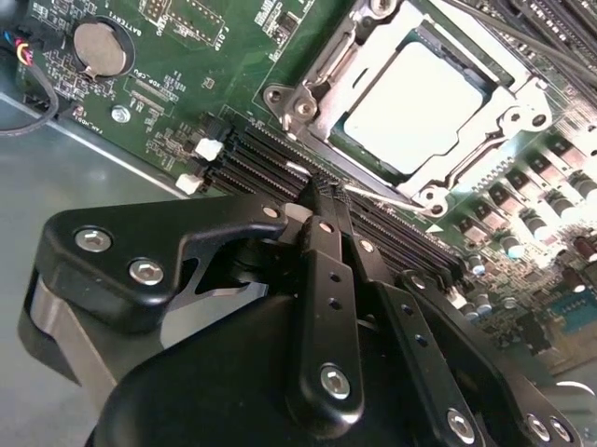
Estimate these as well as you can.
From the camera, how far is point (511,267)?
~19.9 centimeters
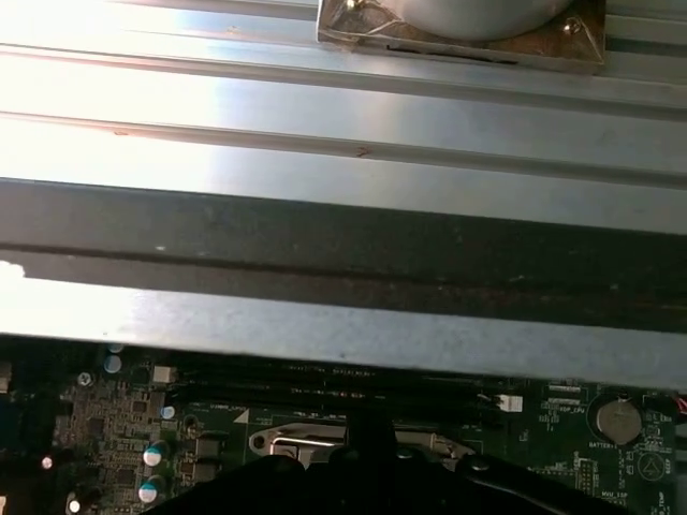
From the camera, how far is point (160,441)?
~19.0 centimeters
